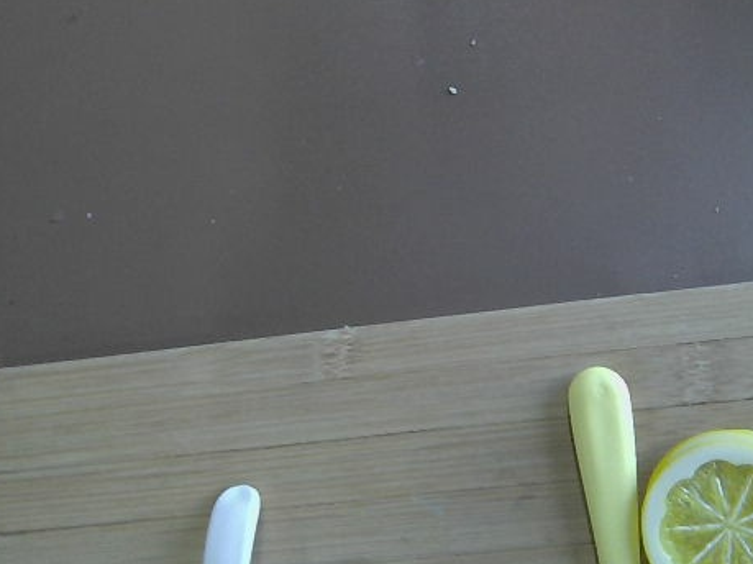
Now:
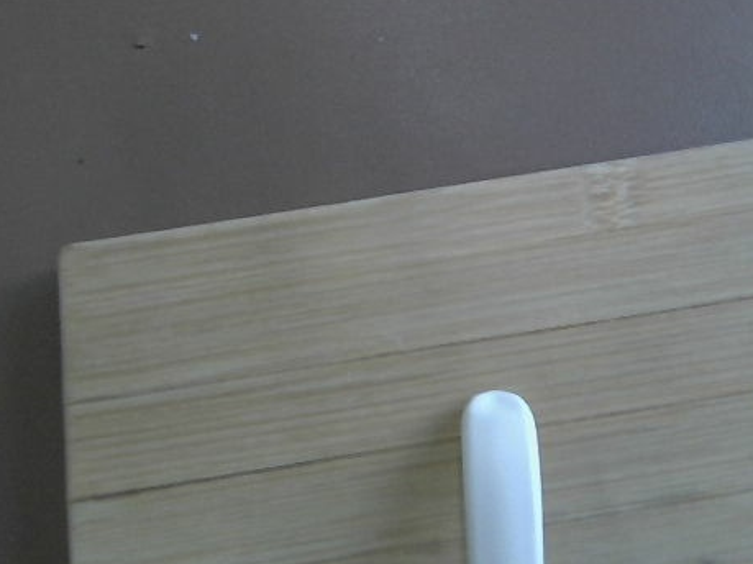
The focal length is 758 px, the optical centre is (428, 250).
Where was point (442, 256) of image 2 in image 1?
[221, 391]
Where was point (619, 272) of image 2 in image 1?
[334, 409]
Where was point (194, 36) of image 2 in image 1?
[89, 215]
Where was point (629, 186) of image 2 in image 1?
[349, 348]
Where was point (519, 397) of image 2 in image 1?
[255, 490]
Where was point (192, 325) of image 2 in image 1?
[64, 428]
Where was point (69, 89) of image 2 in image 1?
[6, 252]
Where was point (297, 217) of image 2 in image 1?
[133, 359]
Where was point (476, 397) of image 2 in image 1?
[230, 488]
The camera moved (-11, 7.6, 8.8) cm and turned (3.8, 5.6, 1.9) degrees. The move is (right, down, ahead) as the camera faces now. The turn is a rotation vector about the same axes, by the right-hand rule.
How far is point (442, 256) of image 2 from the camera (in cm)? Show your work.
Same point in image 1: (221, 391)
Lens distortion: small
Without the rotation = (221, 391) rotated by (-3.8, -5.6, -1.9) degrees = (141, 458)
Disparity in x = 141 - 442 = -301 px
Pixels from centre = 141 - 428 = -287 px
Depth = (focal length * move right - pixels from centre * move ahead) / disparity = (758 * (-11) - (-287) * 8.8) / (-301) = (-8338 - (-2525.6)) / (-301) = -5812.4 / (-301) = 19.3 cm
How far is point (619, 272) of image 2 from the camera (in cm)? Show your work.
Same point in image 1: (334, 409)
Lens distortion: small
Without the rotation = (334, 409) rotated by (-3.8, -5.6, -1.9) degrees = (262, 470)
Disparity in x = 262 - 619 = -357 px
Pixels from centre = 262 - 428 = -166 px
Depth = (focal length * move right - pixels from centre * move ahead) / disparity = (758 * (-11) - (-166) * 8.8) / (-357) = (-8338 - (-1460.8)) / (-357) = -6877.2 / (-357) = 19.3 cm
